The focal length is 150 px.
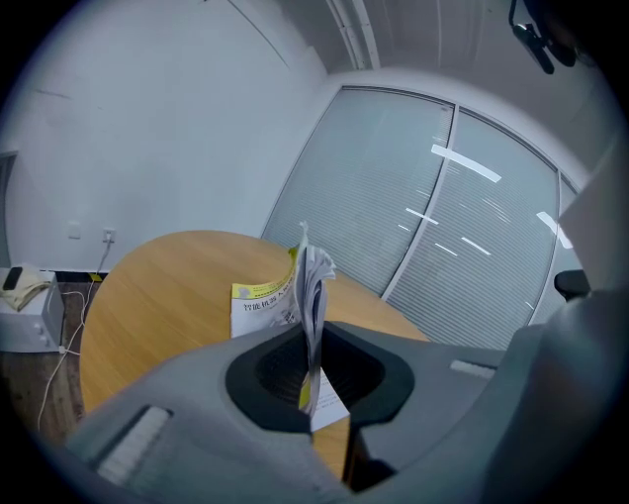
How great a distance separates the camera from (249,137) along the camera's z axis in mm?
988

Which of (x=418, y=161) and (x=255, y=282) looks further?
(x=418, y=161)

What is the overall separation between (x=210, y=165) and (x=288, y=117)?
87.3cm

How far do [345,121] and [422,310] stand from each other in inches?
62.08

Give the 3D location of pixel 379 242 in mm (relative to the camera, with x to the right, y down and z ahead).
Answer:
(414, -63, 909)

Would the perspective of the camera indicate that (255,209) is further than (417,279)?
Yes

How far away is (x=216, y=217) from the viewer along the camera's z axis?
1.114 meters

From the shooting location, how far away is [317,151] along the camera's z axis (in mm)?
1134

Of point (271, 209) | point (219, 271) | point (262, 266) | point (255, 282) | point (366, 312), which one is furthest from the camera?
point (271, 209)

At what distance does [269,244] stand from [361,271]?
1.959 feet

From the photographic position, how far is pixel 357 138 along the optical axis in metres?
0.998

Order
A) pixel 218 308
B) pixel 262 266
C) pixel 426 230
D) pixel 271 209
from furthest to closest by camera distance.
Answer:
1. pixel 271 209
2. pixel 426 230
3. pixel 262 266
4. pixel 218 308

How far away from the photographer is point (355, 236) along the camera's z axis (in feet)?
3.197

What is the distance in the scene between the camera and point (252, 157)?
3.644 ft

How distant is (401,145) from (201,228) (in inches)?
66.06

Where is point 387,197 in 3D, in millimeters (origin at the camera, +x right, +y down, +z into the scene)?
(482, -360, 900)

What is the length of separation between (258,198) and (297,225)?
49.6 centimetres

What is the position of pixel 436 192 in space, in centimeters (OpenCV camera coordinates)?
(77.3, -37.3, 75.3)

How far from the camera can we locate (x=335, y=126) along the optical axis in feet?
3.540

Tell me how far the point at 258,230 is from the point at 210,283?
3.974 feet

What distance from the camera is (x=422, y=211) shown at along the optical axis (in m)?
0.801

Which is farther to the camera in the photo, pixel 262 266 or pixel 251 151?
pixel 251 151

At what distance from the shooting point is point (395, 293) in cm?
84.3
